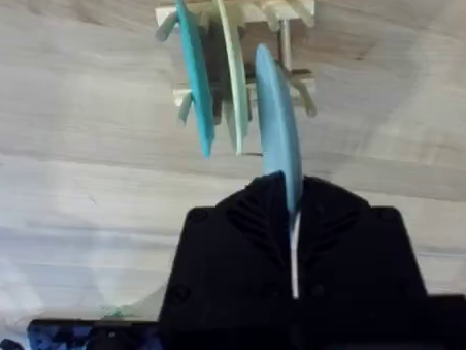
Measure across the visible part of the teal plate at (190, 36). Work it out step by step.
Real size ≈ 9.2 cm
Edge pixels: (183, 0), (211, 145)
Size in pixels = √((211 − 183)² + (145 − 0)²) = 148 px
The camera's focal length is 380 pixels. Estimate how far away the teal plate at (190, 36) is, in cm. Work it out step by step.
Distance = focal length × real size ÷ size in pixels = 380 × 9.2 ÷ 148 = 23.6 cm
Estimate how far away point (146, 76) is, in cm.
33.2
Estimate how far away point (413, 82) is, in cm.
36.7
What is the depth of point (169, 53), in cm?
32.4
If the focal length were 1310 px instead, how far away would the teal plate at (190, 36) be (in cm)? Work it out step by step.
Distance = focal length × real size ÷ size in pixels = 1310 × 9.2 ÷ 148 = 81.4 cm
